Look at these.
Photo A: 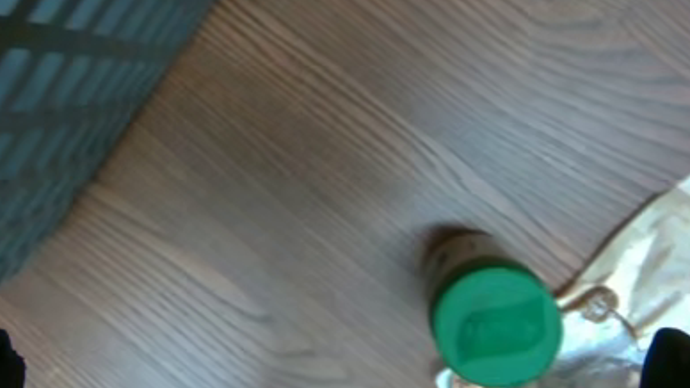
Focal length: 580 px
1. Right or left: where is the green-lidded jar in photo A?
right
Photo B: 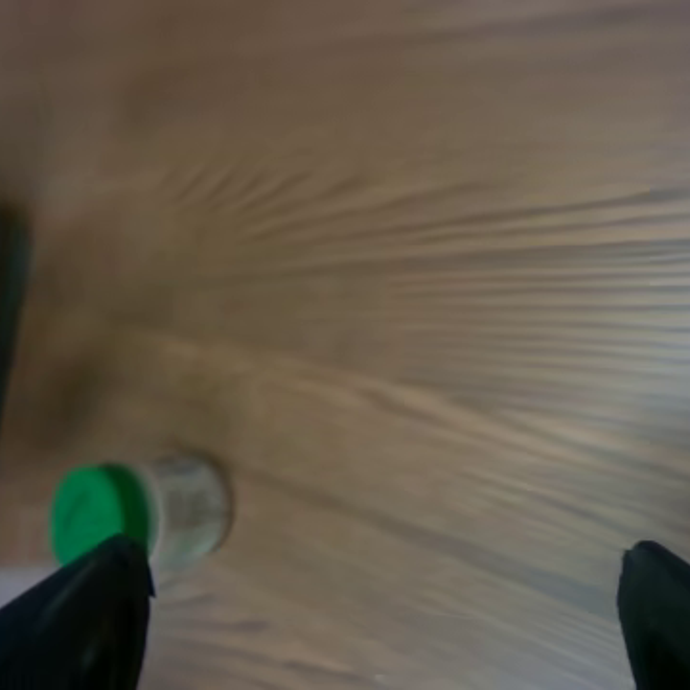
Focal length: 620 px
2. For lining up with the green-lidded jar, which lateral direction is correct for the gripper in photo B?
left
